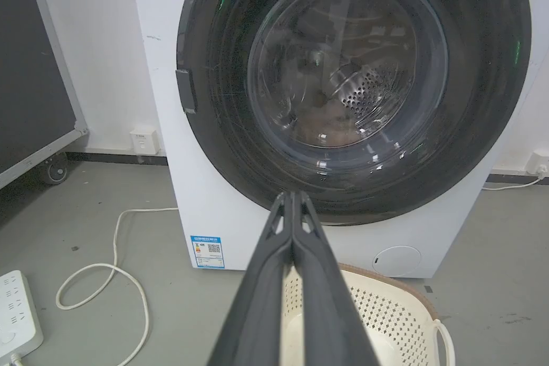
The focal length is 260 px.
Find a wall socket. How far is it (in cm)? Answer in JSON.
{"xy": [542, 157], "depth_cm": 104.0}
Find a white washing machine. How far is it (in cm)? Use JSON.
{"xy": [343, 99], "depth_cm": 45.5}
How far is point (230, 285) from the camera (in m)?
0.644
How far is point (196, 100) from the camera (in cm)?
38.7
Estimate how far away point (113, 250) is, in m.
0.721
